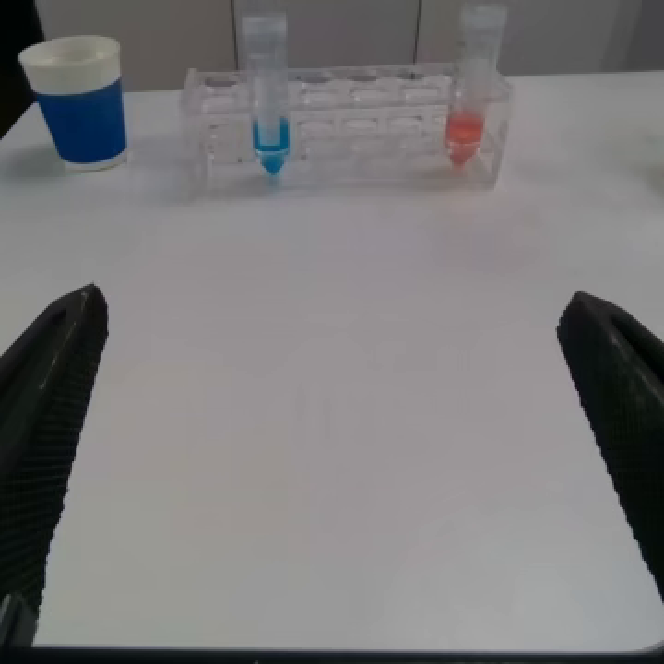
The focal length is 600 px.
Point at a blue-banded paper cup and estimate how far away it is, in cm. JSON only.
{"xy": [56, 63], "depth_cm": 43.9}
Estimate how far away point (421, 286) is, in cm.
37.0
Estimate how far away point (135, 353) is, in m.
0.33
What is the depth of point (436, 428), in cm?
28.6
